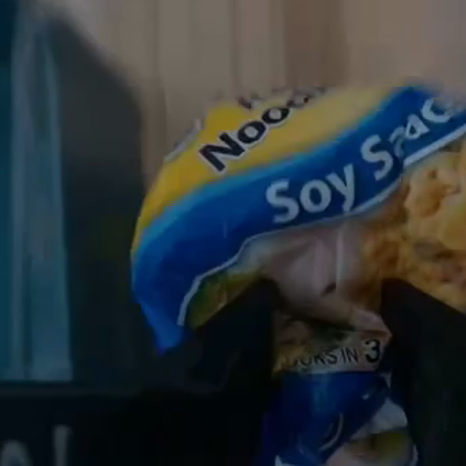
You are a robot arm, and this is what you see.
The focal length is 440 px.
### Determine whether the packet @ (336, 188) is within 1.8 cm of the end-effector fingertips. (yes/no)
no

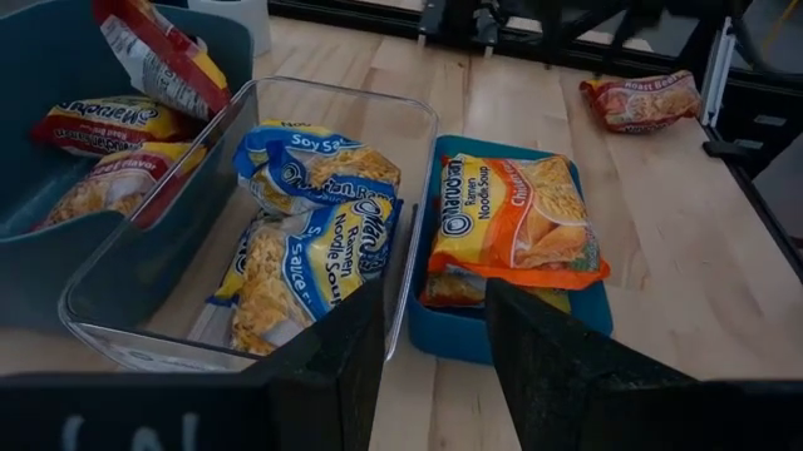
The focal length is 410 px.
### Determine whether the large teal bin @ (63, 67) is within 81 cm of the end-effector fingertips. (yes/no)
yes

